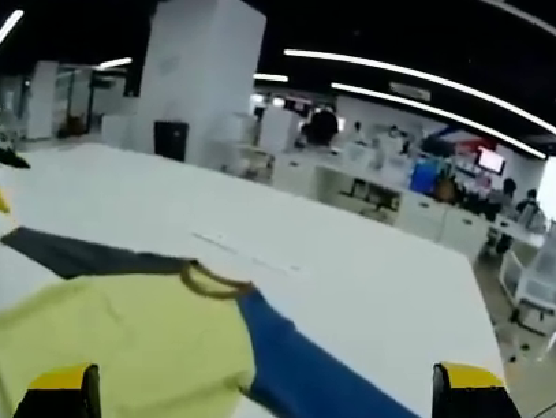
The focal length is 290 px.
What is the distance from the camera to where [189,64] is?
2796 millimetres

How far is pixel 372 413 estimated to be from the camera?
0.270m

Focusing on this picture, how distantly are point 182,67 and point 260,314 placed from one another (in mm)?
3149

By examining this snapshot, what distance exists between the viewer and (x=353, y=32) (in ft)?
11.661

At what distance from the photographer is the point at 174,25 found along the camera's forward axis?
2739 mm

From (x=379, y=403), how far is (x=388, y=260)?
19.40 inches

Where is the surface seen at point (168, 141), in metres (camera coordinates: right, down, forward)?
(-1.103, -0.712, 2.768)

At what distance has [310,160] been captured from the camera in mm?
2539

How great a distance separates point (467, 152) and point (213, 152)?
7187 mm

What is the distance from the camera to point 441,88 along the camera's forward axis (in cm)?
505.4

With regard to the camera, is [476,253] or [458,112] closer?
[476,253]

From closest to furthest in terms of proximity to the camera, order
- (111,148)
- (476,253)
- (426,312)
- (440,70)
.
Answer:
(426,312)
(111,148)
(476,253)
(440,70)

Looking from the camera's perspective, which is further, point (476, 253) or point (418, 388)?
point (476, 253)

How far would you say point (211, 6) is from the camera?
2.500m

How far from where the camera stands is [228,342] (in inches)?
13.96

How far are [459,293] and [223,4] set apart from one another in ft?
10.758

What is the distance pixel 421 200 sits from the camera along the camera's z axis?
212.0 centimetres

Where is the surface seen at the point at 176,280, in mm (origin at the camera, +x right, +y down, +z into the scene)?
(-174, 121, 466)

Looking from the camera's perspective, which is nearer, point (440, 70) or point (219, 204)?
point (219, 204)

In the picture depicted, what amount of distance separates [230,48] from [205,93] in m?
0.656

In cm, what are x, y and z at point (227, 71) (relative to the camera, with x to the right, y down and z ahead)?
(-56.1, -160.0, 305.3)

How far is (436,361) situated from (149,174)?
1.176m

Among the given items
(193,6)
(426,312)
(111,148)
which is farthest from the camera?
(193,6)
